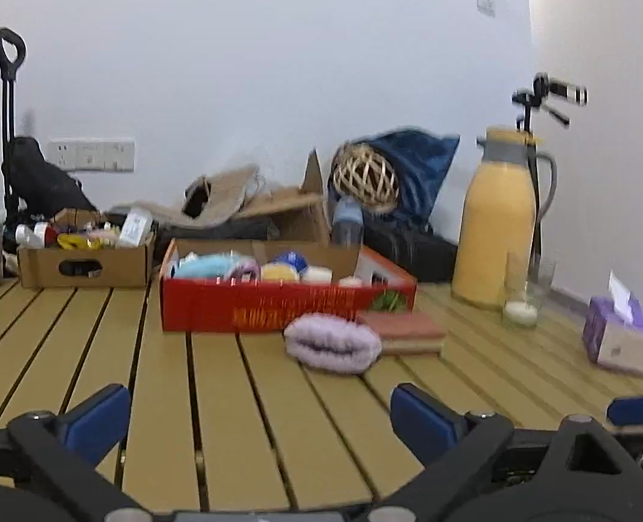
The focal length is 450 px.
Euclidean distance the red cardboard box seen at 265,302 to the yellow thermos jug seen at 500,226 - 438 millimetres
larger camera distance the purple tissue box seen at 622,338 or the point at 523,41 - the point at 523,41
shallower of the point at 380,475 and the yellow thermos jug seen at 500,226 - the point at 380,475
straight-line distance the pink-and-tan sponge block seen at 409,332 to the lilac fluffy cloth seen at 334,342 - 106 millimetres
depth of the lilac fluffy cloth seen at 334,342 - 478 millimetres
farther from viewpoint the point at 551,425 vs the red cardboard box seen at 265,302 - the red cardboard box seen at 265,302
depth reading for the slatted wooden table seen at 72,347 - 450 millimetres
